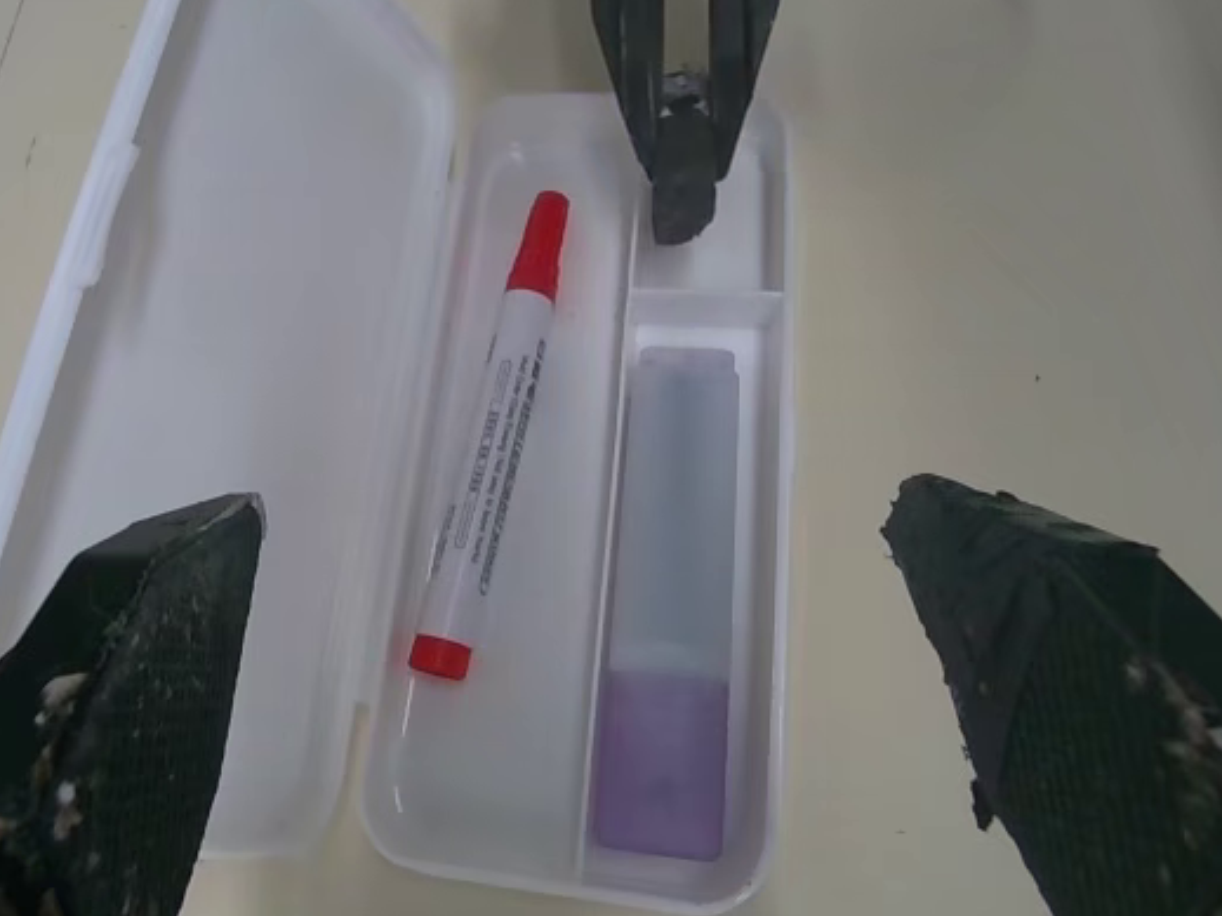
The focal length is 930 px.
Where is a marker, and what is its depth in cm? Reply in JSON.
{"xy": [467, 547], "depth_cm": 21.3}
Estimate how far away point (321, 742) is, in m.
0.212
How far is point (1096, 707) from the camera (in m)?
0.070
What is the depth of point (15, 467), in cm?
14.1
